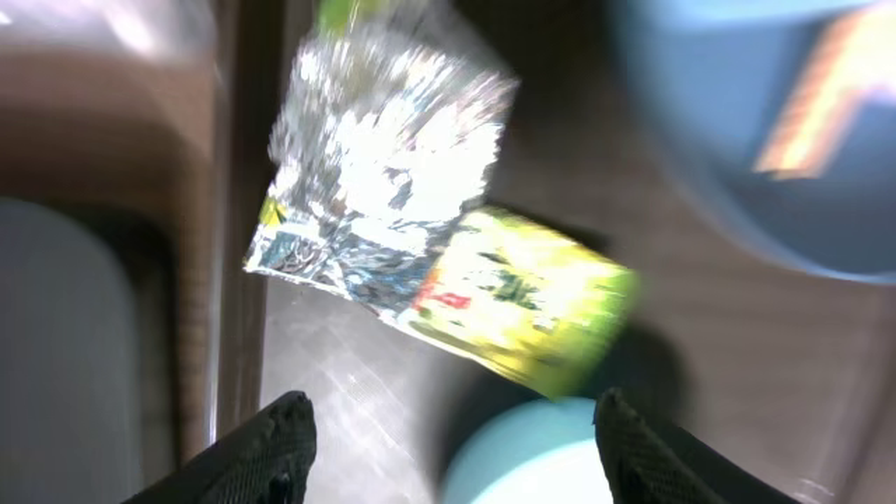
Query: What depth does the camera see the silver foil wrapper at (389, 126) at?
Options: 3.1 inches | 5.2 inches | 1.8 inches
Result: 5.2 inches
Query: If the end effector should aim straight at the silver foil wrapper, what in-plane move is needed?
Options: 0.7 inches to the left; 1.9 inches up | 0.7 inches to the left; 1.9 inches down
Result: 0.7 inches to the left; 1.9 inches up
